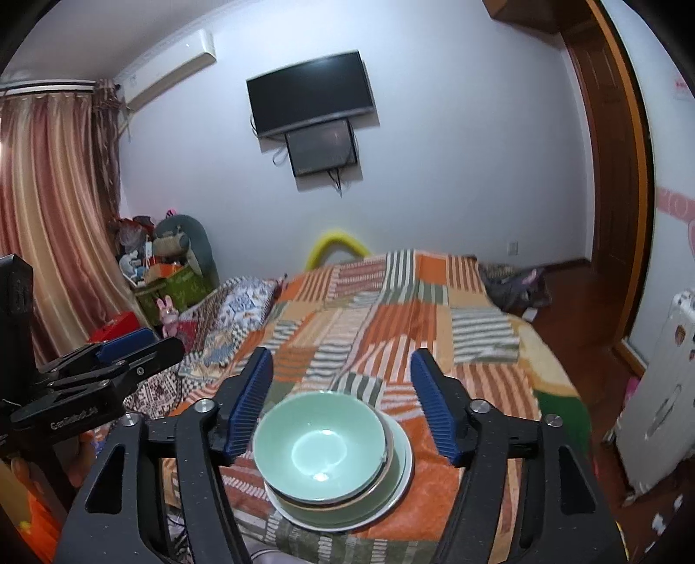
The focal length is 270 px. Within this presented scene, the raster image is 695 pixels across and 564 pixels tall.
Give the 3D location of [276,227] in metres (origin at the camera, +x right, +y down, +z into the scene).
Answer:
(-0.420, -0.412, 1.728)

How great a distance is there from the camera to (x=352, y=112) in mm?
1323

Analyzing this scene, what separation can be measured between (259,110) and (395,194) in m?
1.016

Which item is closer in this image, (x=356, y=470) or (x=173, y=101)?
(x=356, y=470)

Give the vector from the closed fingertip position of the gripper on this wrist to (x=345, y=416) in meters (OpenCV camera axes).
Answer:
(0.006, 0.120, 0.174)

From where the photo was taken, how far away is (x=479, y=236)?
64.70 inches

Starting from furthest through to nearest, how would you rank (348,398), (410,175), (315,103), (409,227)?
1. (409,227)
2. (410,175)
3. (315,103)
4. (348,398)

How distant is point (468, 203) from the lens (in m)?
1.558

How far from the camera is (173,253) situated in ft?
5.314

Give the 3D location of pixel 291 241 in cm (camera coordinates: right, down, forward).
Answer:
(-32.3, -32.1, 176.3)

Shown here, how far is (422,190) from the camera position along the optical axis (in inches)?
61.26

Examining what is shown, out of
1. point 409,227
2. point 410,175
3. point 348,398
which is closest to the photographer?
point 348,398

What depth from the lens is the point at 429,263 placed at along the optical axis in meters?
0.881

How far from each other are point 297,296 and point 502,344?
2.384 feet

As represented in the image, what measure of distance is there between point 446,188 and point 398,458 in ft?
5.381

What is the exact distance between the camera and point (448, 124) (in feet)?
4.437

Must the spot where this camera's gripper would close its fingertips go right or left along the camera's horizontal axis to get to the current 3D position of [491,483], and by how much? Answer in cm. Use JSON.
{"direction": "right", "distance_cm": 3.7}

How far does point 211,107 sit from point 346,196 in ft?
3.859

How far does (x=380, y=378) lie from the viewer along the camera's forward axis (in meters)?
0.445

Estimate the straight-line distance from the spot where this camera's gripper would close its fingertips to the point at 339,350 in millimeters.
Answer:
447

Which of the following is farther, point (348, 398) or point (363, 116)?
point (363, 116)

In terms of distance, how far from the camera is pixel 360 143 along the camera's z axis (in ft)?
4.812

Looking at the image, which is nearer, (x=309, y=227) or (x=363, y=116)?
(x=363, y=116)

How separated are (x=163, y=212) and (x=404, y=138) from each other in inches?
72.17

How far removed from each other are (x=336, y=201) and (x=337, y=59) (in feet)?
3.107

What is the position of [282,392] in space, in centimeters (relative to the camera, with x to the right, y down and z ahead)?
(-11.0, 20.0, 48.4)

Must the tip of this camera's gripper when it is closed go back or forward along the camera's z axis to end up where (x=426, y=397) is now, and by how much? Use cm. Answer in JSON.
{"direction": "back", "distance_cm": 3.2}
